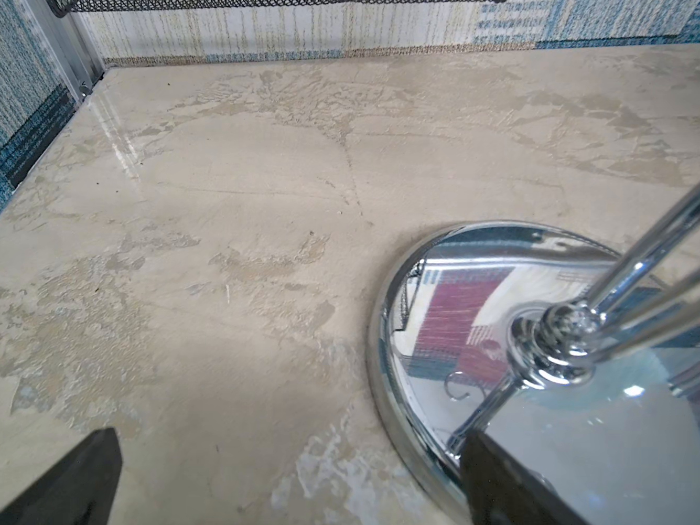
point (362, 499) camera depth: 14.9 cm
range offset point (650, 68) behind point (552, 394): 19.0 cm
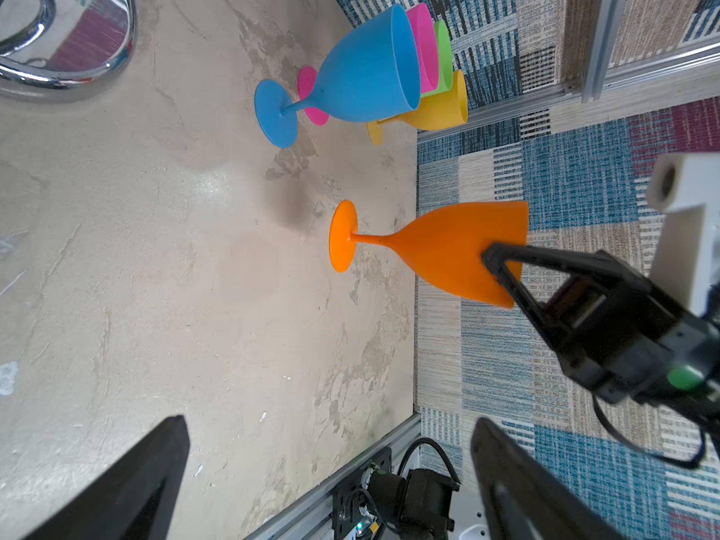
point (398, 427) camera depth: 68.8 cm
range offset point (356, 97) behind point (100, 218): 8.7 cm
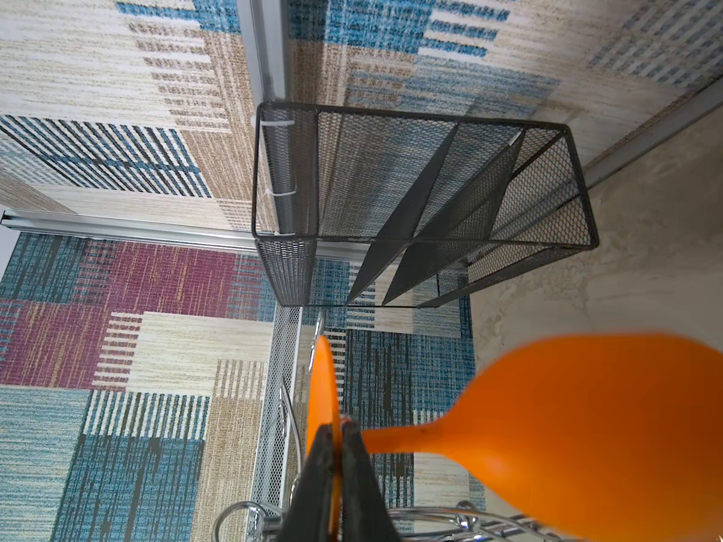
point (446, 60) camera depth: 28.8 cm
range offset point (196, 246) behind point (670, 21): 37.2 cm
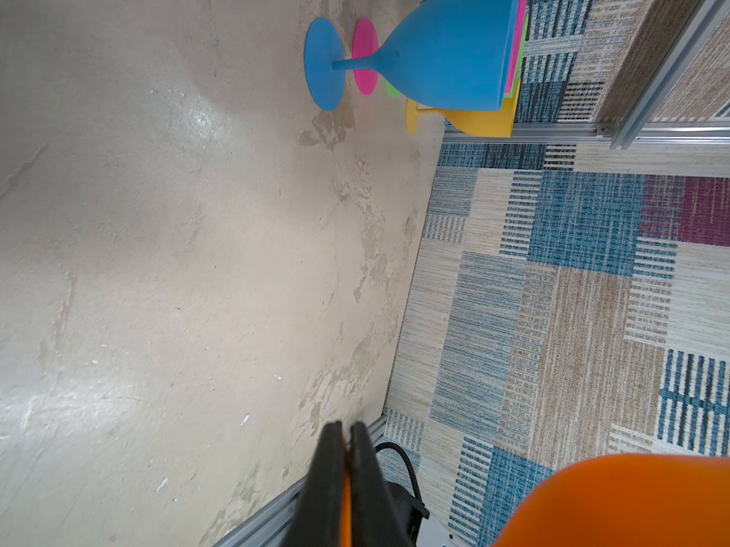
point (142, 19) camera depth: 15.3 cm
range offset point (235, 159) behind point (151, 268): 4.2 cm
